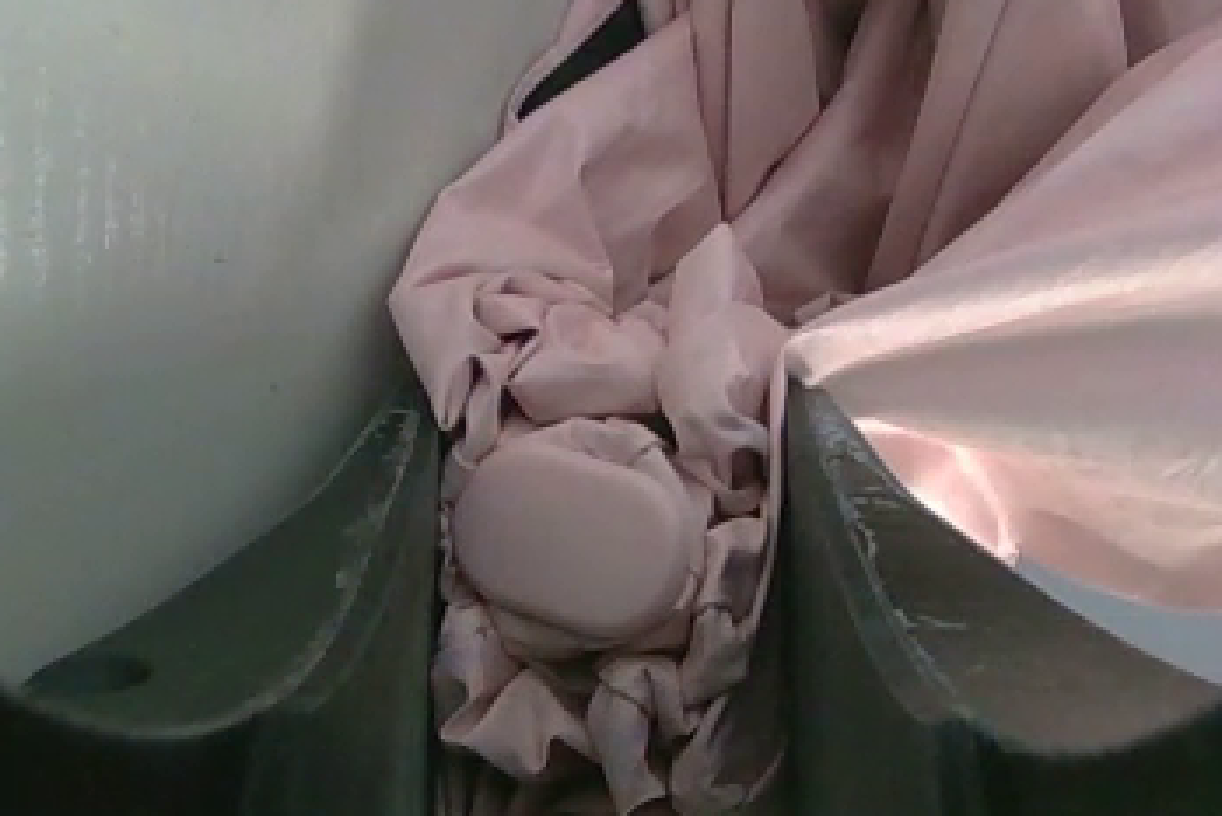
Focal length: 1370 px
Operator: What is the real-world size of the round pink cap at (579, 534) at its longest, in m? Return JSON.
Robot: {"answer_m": 0.022}
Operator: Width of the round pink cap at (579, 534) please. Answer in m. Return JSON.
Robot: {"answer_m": 0.015}
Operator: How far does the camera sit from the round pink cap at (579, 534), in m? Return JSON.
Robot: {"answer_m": 0.124}
